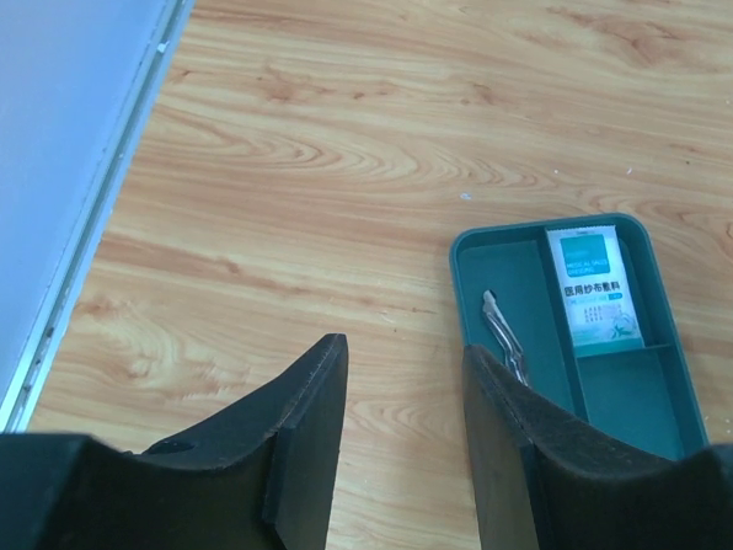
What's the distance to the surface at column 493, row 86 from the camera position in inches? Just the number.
18.8
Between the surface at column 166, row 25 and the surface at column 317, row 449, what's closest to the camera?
surface at column 317, row 449
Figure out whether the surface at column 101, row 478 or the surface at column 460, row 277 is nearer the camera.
surface at column 101, row 478
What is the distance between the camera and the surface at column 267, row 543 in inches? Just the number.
2.7
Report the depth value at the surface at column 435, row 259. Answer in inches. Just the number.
16.8
